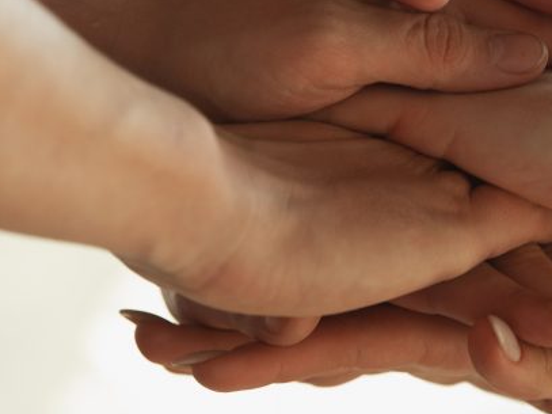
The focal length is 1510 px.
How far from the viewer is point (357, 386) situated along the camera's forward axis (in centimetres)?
424

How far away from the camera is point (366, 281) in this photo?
0.98m

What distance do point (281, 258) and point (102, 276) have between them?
3381 mm

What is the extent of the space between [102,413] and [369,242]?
11.1ft

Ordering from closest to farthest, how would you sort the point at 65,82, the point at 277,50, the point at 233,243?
the point at 65,82, the point at 233,243, the point at 277,50

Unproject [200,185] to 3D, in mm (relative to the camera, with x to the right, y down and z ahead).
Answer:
(-40, -12, 798)

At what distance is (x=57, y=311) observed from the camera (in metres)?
4.26

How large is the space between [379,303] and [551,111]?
19 centimetres

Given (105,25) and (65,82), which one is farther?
(105,25)

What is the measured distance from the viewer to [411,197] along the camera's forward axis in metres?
1.06

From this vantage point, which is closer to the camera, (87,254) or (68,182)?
(68,182)

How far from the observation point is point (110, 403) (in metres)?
4.26

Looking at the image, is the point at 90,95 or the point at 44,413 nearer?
the point at 90,95

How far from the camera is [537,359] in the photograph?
103 centimetres

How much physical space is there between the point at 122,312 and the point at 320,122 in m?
0.20

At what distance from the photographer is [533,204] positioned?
44.9 inches

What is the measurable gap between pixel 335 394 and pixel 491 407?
17.8 inches

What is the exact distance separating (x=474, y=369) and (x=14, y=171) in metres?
0.51

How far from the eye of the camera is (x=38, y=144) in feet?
2.28

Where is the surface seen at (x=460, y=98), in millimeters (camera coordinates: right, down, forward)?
(141, -83, 1149)

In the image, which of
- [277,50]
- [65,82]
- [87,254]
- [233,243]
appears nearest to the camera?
[65,82]

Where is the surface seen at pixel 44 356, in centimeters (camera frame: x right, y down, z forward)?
(-64, 41, 428)

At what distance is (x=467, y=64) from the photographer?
1.13 meters
